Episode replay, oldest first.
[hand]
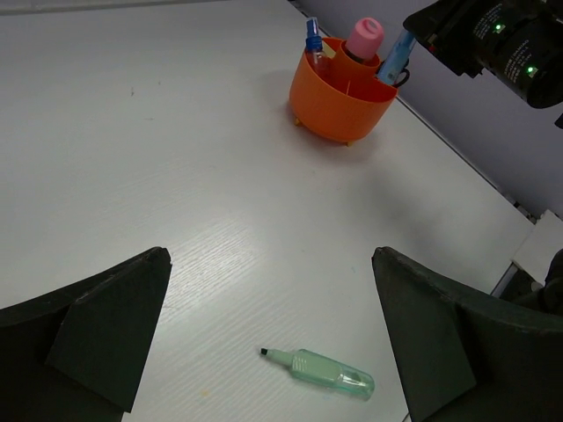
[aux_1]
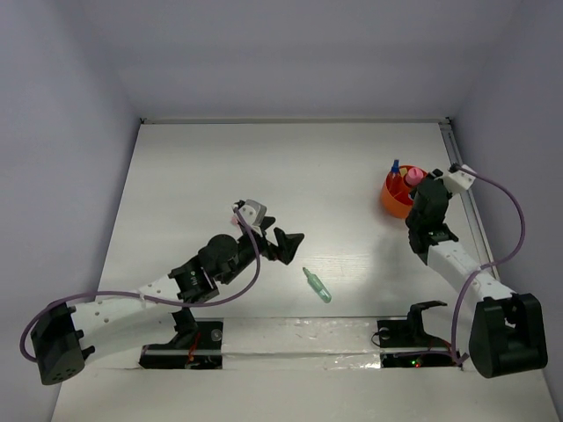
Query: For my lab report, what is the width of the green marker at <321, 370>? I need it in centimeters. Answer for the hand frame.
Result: 2.6cm
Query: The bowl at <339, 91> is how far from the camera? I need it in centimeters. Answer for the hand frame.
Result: 44.4cm
